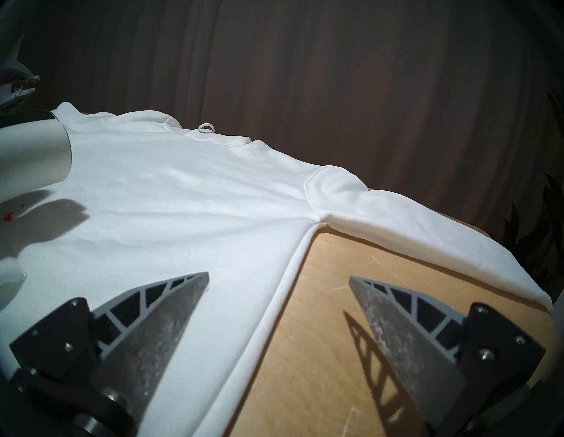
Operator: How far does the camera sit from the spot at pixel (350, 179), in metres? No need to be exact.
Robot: Somewhere near 0.35 m.
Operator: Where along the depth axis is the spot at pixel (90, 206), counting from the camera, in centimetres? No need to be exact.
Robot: Looks like 16 cm.
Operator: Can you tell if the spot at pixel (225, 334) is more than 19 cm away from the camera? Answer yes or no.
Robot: no
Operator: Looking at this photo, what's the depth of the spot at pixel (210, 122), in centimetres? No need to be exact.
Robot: I'd estimate 106 cm.
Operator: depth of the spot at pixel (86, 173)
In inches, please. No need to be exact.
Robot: I'd estimate 8 in.
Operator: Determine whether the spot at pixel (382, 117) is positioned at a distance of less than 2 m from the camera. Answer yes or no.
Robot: yes
